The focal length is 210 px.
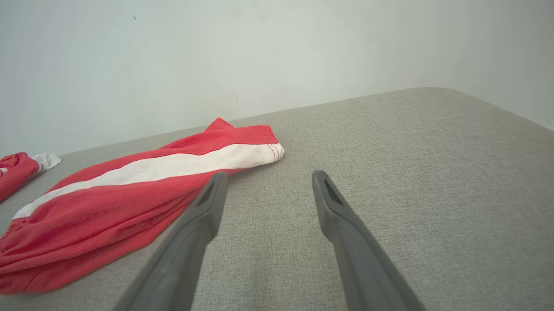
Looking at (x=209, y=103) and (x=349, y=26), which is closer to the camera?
(x=349, y=26)

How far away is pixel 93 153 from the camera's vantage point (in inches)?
17.48

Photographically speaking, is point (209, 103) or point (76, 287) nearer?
point (76, 287)

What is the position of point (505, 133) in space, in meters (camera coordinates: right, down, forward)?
(0.283, -0.051, 0.256)

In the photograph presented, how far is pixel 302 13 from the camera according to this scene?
499 millimetres

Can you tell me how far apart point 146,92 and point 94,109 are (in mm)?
181

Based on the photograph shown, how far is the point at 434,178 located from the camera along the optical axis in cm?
21.3

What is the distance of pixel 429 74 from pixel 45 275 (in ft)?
2.69

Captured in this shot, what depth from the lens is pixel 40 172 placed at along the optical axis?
1.347 feet

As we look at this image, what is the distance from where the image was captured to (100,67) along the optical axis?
56.2 centimetres

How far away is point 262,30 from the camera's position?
1.703 feet

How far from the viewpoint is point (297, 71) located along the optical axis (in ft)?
1.87

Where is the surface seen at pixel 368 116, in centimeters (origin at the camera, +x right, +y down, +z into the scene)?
(14.6, -9.3, 34.6)

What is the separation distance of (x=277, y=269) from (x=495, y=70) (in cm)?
80.1

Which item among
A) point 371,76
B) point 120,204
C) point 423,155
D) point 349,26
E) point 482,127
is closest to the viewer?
point 120,204

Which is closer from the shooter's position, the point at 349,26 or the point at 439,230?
the point at 439,230

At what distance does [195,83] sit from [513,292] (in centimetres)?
68.0

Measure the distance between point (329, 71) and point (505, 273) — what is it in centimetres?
55.1

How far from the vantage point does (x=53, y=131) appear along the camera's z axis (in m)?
0.66

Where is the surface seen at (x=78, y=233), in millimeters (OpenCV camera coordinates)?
(-181, 55, 186)

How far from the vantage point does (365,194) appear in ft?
0.69

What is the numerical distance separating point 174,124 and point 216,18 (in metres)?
0.32

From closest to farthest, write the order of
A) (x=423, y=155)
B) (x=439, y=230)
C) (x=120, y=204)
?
(x=439, y=230), (x=120, y=204), (x=423, y=155)
